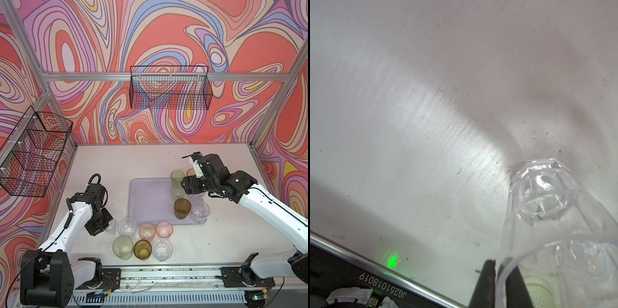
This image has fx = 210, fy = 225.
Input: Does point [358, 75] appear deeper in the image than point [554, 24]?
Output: Yes.
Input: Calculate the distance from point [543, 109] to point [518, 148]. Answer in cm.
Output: 3 cm.
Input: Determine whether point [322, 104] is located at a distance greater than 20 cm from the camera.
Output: No.
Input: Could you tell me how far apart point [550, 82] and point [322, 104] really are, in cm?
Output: 13 cm.
